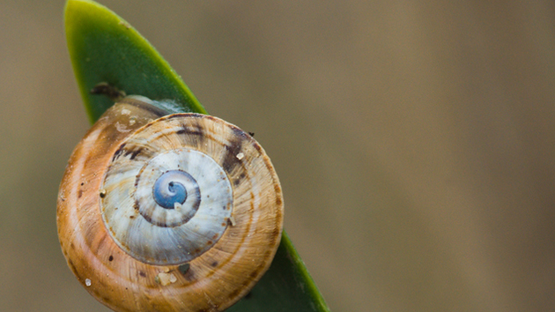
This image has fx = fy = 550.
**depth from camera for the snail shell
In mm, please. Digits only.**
32

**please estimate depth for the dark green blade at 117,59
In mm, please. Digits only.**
36

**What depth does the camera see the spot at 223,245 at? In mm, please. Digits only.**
32

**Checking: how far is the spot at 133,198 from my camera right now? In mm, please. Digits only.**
32

